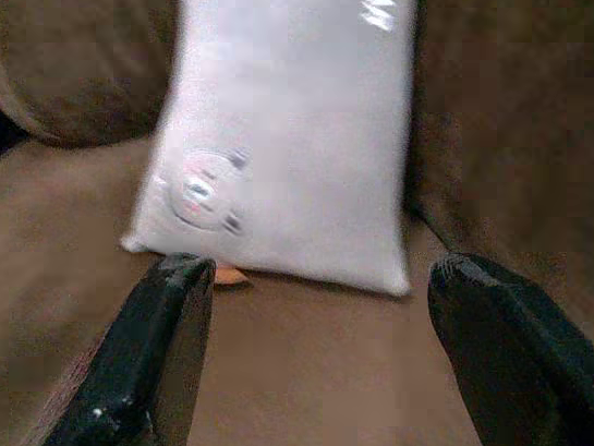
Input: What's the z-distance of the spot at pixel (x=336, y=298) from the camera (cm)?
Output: 43.9 centimetres
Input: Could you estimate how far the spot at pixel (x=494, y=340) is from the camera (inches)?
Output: 3.0 inches
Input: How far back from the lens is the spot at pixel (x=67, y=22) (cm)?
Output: 50.6 centimetres
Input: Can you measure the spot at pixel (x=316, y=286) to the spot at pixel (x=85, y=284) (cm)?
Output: 23.6 centimetres
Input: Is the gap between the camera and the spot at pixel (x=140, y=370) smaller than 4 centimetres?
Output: No
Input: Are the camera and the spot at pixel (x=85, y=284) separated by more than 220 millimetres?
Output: Yes
